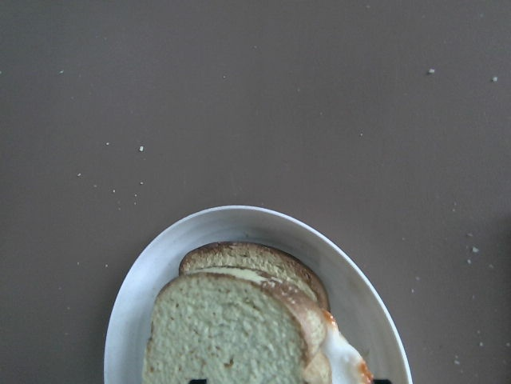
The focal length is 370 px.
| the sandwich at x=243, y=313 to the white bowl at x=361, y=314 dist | 67 millimetres. |
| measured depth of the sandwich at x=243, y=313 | 176 millimetres. |
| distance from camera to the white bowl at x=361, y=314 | 199 millimetres. |
